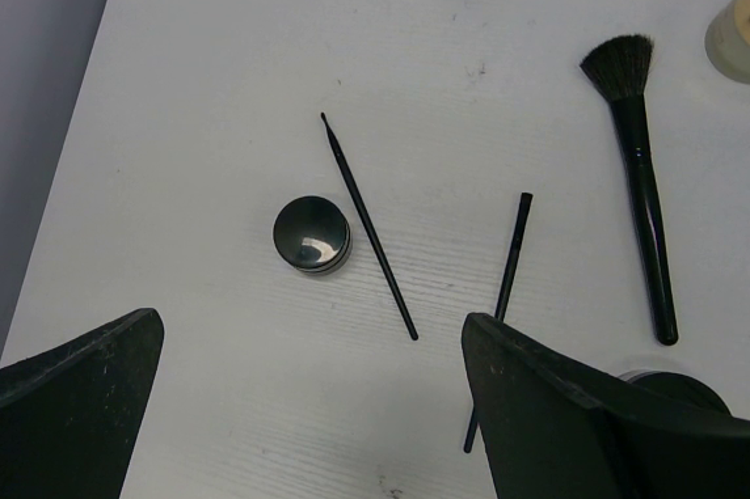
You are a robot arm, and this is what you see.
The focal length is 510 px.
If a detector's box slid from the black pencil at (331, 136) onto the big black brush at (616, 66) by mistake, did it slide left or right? right
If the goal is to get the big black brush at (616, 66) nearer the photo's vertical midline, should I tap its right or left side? right
